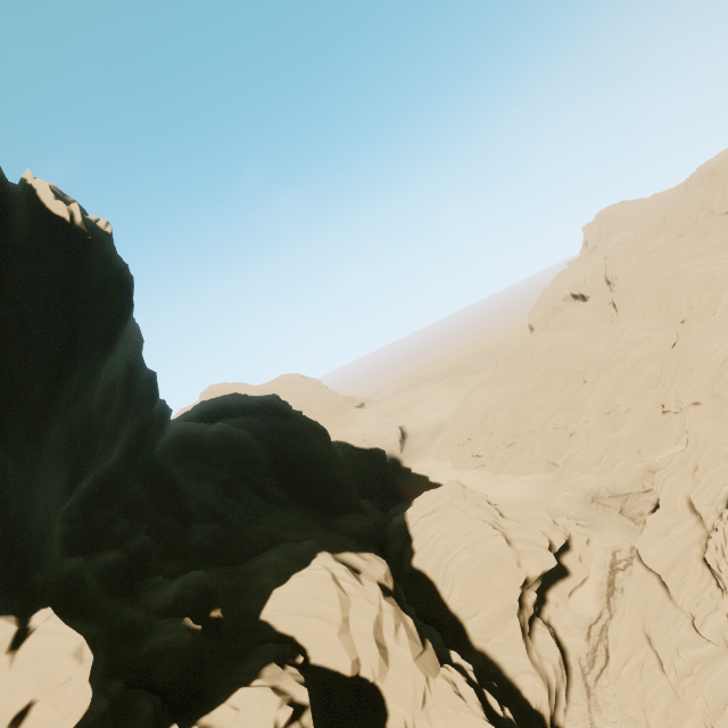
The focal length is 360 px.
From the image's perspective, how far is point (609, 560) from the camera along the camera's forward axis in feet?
105

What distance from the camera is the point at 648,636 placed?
2281cm

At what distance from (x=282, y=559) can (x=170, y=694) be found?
8872 mm

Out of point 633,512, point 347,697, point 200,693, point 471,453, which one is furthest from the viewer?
point 471,453

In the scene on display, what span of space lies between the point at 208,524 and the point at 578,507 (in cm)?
3812

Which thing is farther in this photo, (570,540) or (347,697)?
(570,540)

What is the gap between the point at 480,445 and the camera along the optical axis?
177 ft

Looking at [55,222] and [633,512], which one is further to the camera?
[633,512]

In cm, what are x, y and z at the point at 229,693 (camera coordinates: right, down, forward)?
(-451, 1102, 1218)

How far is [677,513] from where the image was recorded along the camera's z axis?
79.9 feet

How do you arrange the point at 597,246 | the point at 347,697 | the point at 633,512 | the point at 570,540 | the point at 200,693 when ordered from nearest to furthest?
1. the point at 200,693
2. the point at 347,697
3. the point at 570,540
4. the point at 633,512
5. the point at 597,246

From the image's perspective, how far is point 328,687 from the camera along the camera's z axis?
14.8 m

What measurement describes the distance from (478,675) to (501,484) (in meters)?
33.8

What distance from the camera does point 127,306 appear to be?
1753 cm

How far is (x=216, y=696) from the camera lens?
1215 centimetres

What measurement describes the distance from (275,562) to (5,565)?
11.7 metres

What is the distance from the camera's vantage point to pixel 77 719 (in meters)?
8.76

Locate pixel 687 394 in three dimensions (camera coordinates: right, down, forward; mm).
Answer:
(35257, 3284, 39656)

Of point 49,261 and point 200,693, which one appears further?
point 49,261

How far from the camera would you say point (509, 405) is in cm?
5231

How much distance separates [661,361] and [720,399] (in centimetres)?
706

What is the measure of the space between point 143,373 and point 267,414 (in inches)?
790

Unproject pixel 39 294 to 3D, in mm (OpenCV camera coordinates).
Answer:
(-13780, -2968, 15445)
